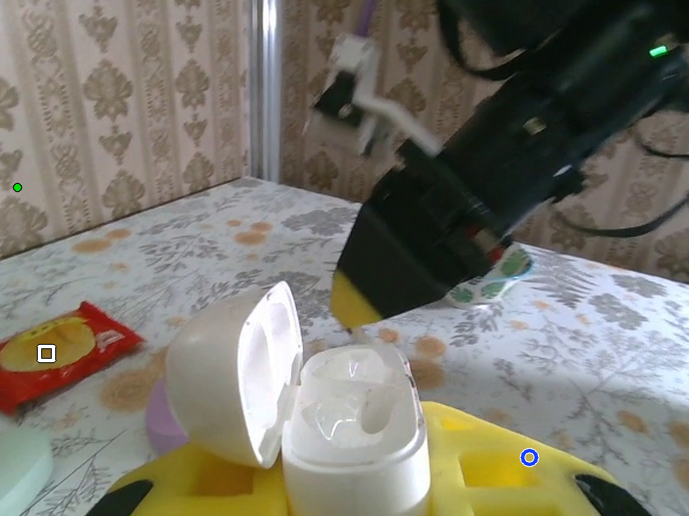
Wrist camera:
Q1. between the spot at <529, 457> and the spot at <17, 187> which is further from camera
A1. the spot at <17, 187>

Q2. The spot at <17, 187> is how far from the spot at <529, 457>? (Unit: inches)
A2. 23.3 inches

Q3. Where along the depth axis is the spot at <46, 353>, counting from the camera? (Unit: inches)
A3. 13.3 inches

